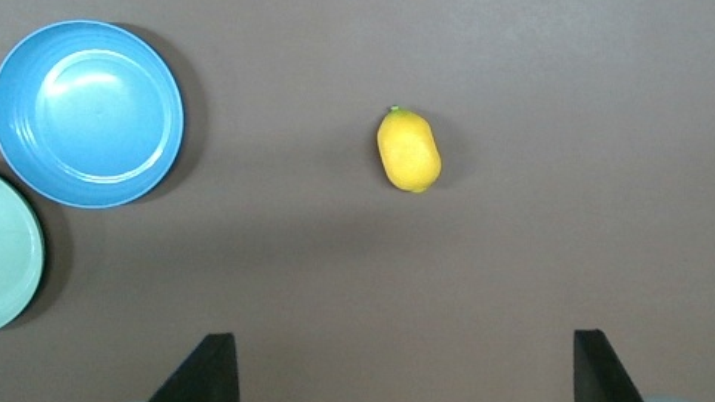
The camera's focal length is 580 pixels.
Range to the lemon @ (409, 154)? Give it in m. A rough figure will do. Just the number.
0.57
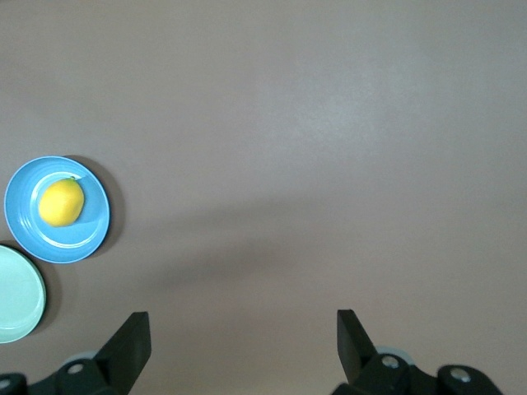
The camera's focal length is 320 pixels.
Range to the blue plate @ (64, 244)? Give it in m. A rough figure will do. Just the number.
0.59
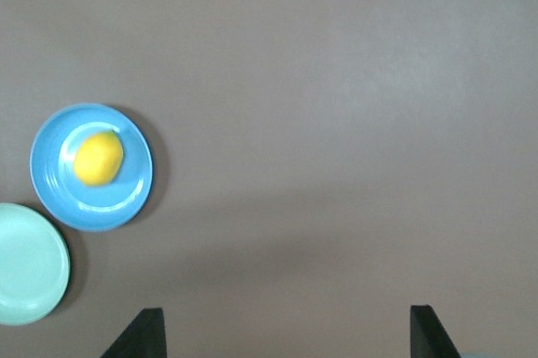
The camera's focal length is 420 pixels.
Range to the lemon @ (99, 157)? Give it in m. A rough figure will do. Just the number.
0.60
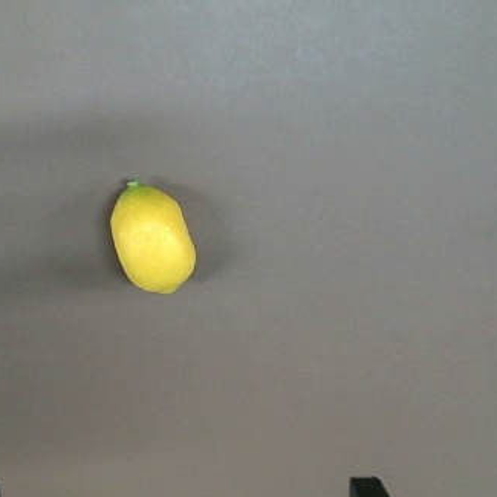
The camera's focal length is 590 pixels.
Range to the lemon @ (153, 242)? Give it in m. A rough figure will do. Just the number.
0.45
